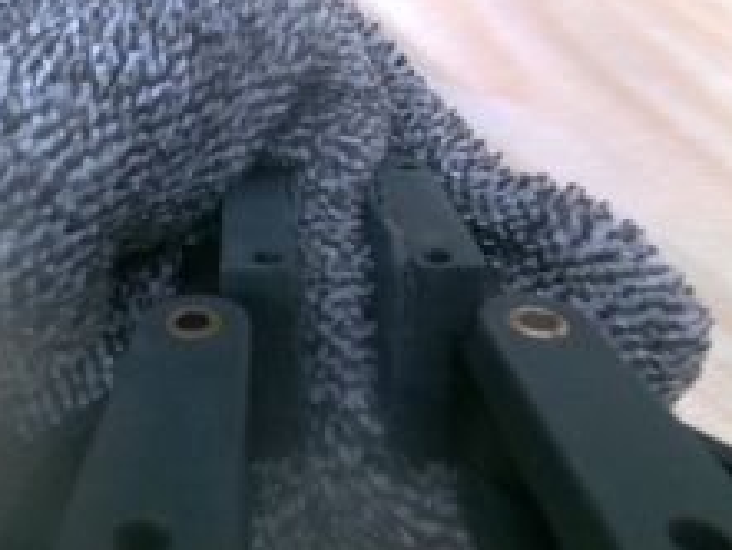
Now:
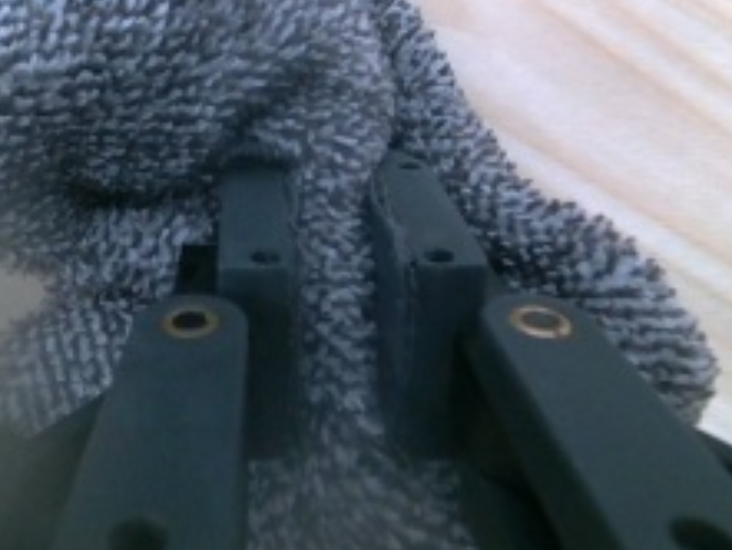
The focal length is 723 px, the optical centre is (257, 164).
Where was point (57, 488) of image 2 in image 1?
on the gripper
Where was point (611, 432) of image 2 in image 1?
on the gripper
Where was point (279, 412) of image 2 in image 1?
on the gripper
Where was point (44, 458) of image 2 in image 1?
on the gripper
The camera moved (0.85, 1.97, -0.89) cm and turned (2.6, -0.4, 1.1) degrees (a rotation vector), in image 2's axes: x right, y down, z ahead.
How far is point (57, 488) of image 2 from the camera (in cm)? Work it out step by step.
Same point in image 1: it moves with the camera, so can't triangulate
Estimated depth ≈ 5.8 cm
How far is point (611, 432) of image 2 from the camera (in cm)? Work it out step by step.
Same point in image 1: it moves with the camera, so can't triangulate
Estimated depth ≈ 5.3 cm
